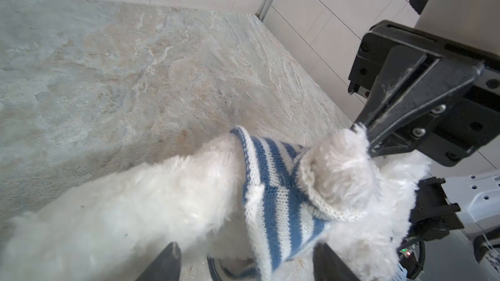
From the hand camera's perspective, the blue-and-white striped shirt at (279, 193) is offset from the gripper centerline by 0.3in up.
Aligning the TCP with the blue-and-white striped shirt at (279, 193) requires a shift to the right.
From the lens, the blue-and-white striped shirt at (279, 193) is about 4.5in away.
